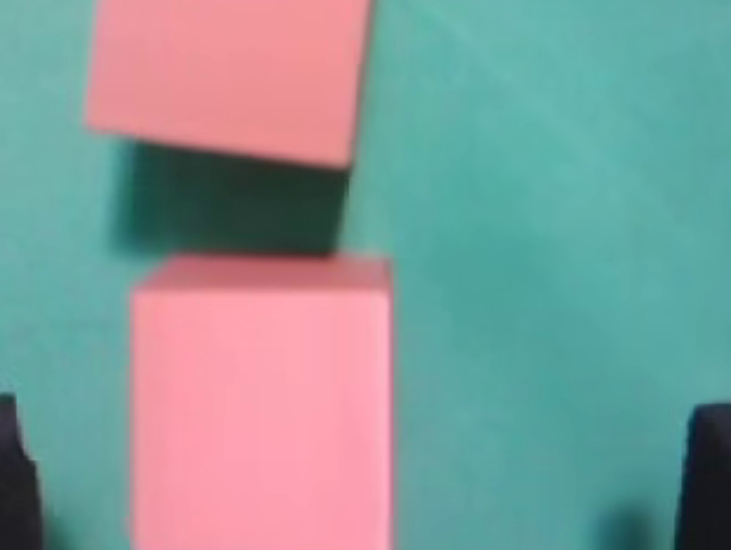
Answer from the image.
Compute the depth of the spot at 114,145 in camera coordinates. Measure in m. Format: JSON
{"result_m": 0.157}

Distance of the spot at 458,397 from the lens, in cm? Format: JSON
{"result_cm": 16.2}

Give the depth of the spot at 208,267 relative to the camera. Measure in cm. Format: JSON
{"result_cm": 14.9}

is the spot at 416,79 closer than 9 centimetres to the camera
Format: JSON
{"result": false}

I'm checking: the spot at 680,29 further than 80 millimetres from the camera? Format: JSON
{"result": true}

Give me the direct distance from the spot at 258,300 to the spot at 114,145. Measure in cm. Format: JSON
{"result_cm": 4.0}

